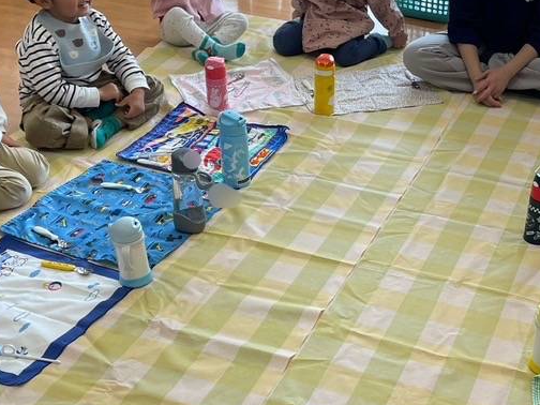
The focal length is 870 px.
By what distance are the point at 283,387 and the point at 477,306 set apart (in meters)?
0.61

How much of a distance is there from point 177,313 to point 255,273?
0.26 m

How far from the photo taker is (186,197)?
2701 mm

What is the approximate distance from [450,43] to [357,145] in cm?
68

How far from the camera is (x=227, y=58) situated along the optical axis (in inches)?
150

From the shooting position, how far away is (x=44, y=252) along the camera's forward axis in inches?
104

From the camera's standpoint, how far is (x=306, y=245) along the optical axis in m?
2.60

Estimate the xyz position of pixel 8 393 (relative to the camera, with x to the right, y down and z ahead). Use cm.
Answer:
(-62, 46, 214)

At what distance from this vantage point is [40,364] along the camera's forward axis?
2.21 meters

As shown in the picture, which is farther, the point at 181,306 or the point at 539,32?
the point at 539,32

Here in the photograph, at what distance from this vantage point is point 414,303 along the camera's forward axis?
7.72 feet

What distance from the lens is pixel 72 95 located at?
10.3ft

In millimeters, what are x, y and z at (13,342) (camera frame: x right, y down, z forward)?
(-641, 355, 2277)

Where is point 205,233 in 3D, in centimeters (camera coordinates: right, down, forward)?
(-19, 9, 269)

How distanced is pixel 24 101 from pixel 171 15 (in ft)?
2.88

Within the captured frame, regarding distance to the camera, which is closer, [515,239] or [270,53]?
[515,239]

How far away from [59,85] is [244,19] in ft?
3.61

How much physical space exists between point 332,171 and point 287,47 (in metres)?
1.02

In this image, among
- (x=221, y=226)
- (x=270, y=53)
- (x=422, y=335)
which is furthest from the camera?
(x=270, y=53)

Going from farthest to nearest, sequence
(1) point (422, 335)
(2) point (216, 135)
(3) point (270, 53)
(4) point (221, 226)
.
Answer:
(3) point (270, 53) > (2) point (216, 135) > (4) point (221, 226) > (1) point (422, 335)

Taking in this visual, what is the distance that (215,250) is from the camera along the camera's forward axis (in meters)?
2.61

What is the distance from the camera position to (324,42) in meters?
3.72
